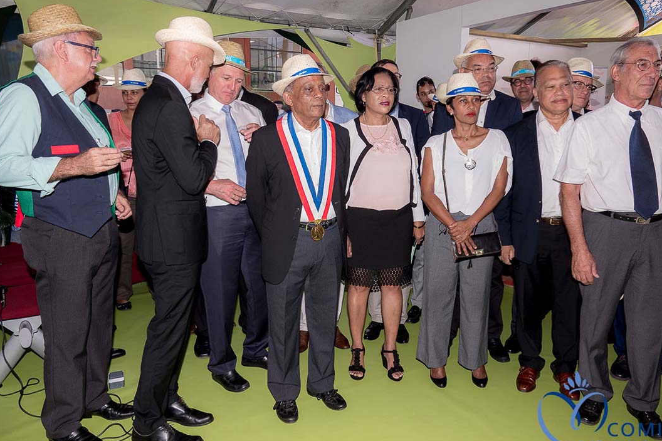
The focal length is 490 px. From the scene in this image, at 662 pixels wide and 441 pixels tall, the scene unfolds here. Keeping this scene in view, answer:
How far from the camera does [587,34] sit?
32.3ft

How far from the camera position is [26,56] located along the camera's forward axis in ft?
15.1

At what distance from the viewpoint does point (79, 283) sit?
228 cm

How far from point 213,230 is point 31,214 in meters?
0.98

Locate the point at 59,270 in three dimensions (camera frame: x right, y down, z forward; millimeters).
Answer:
(-1218, 226, 2227)

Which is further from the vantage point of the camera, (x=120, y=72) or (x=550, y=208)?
(x=120, y=72)

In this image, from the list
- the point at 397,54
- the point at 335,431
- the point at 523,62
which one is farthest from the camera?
the point at 397,54

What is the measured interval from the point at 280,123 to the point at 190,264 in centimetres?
88

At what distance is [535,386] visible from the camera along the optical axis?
3.07 meters

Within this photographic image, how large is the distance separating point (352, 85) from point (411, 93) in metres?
1.46

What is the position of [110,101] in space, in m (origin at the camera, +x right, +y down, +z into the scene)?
(-8.24, -4.47, 18.49)

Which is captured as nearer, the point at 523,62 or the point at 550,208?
the point at 550,208

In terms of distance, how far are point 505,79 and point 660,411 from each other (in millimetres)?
3215

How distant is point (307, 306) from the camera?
2.79 meters

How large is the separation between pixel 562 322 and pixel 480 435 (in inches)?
36.7

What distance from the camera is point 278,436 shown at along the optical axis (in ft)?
8.59

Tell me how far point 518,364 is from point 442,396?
0.73 metres

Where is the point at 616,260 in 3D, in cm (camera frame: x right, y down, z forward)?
(146, 21, 249)

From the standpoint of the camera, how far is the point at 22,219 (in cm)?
228

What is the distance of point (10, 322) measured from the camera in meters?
2.87

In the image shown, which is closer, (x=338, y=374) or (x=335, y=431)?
(x=335, y=431)

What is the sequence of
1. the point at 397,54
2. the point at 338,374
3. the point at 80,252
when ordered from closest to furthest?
the point at 80,252, the point at 338,374, the point at 397,54

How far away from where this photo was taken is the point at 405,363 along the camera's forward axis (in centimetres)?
346
